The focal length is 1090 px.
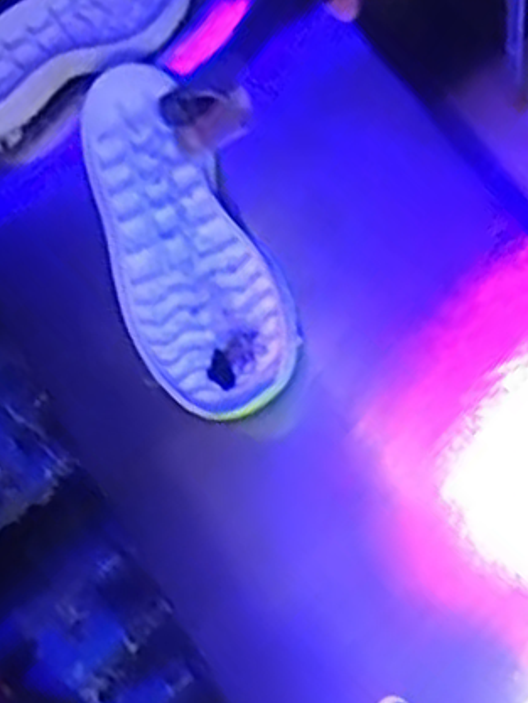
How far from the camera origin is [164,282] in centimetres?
56.5

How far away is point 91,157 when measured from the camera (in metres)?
0.604

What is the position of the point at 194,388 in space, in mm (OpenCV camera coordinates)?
(-33, 18, 535)

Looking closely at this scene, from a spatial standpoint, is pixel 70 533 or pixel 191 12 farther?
pixel 70 533

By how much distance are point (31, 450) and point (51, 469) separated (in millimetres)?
19

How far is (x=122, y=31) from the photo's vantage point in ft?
2.046

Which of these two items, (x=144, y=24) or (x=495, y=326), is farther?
(x=144, y=24)

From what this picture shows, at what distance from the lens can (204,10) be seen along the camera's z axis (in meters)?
0.614

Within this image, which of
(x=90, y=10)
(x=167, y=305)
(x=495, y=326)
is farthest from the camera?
(x=90, y=10)

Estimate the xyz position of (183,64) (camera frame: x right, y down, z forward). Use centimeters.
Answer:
(-4.4, -15.7, 61.3)

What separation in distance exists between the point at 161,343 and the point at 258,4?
19.5 centimetres

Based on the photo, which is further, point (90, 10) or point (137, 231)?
point (90, 10)

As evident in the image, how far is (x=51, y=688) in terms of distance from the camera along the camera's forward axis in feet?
1.881

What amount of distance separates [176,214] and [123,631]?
21.6 centimetres

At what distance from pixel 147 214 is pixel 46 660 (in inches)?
9.39

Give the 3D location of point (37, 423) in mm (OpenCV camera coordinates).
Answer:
(-127, 41, 623)

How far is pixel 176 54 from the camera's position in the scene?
0.610m

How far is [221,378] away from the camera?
532 mm

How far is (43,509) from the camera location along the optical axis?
62.8 centimetres

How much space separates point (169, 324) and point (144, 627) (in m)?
0.157

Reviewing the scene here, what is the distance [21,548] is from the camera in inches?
25.10

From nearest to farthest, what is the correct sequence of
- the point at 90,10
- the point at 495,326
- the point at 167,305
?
the point at 495,326 < the point at 167,305 < the point at 90,10

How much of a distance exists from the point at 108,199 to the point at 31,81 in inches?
3.48
